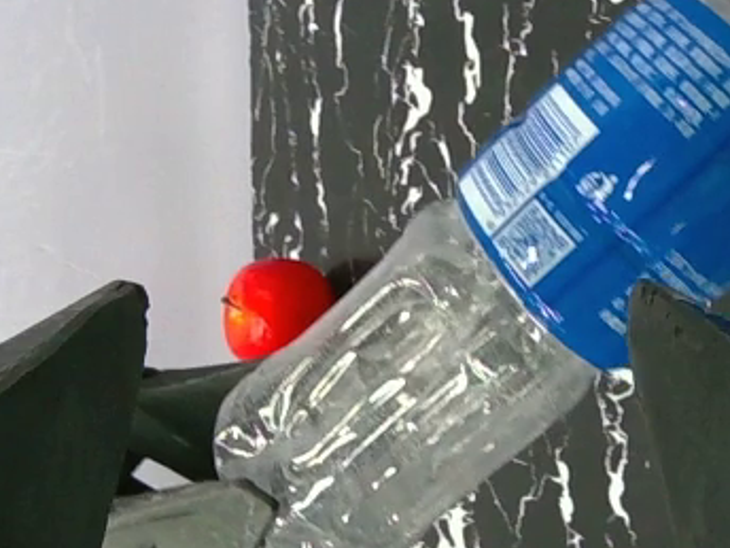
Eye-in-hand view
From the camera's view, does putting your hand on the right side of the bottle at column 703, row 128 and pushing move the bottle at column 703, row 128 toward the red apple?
yes
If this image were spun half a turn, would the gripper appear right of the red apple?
no
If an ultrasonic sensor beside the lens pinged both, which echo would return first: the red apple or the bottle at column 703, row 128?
the bottle
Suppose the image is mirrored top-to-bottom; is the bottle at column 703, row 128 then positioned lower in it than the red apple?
yes
